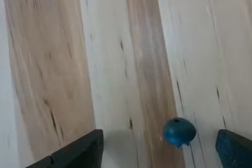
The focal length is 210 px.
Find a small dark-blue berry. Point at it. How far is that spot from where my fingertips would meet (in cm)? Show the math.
Where the fingertips would meet: pixel (166, 140), depth ≈ 11.0 cm
Small dark-blue berry: pixel (179, 131), depth ≈ 10.2 cm
Ahead = object depth − fingertip depth = 10.2 − 11.0 = -0.8 cm
Right of the fingertips ≈ 0.6 cm
Down from the fingertips ≈ -0.6 cm
Total distance = √(ahead² + right² + down²) = √((-0.8)² + 0.6² + (-0.6)²) = 1.2 cm
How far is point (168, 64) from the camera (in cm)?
11.5
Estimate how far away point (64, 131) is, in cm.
11.3
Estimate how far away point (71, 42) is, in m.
0.12
